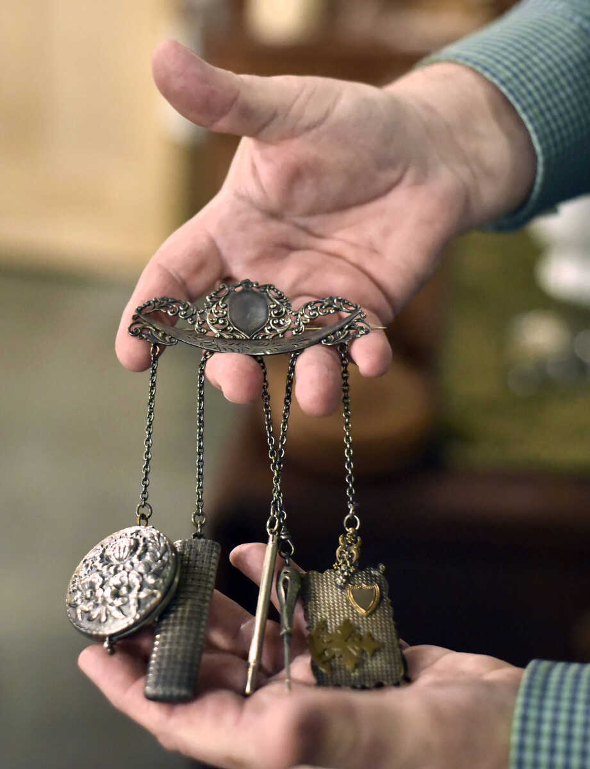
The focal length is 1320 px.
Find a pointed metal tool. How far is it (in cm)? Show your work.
Position in the image: (287, 610)
Endpoints: (287, 559), (287, 690)
Size in pixels = 690 - 559 = 131 px
Actual size: about 5.1 cm
Depth = focal length * actual size / size in pixels = 1320 * 5.1 / 131 = 51.4 cm
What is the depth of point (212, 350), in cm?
54.5
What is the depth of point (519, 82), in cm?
65.6
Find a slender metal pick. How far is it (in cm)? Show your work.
Position in the image: (261, 612)
Endpoints: (249, 694), (273, 534)
Size in pixels = sqrt((273 - 249)^2 + (694 - 534)^2) = 162 px
Actual size: about 6.1 cm
Depth = focal length * actual size / size in pixels = 1320 * 6.1 / 162 = 49.7 cm
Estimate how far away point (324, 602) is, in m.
0.516
